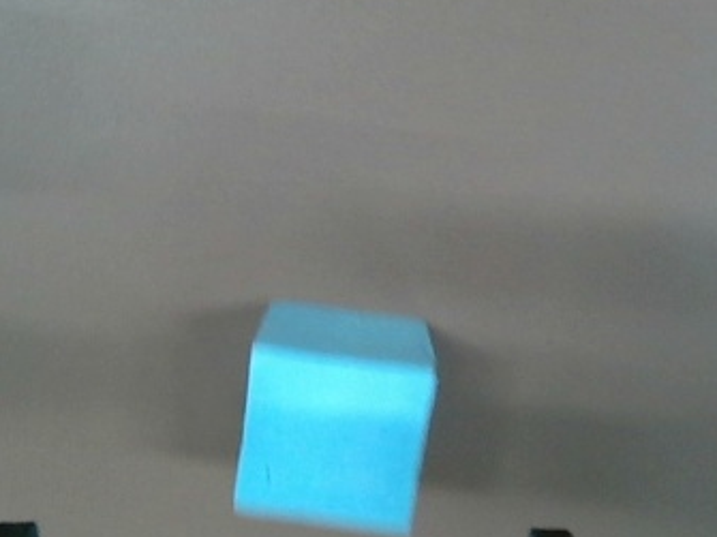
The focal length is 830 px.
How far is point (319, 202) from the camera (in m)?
0.324
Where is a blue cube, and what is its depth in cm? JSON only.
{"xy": [343, 379], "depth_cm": 27.8}
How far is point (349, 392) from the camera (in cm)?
27.8
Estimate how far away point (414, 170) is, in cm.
32.1
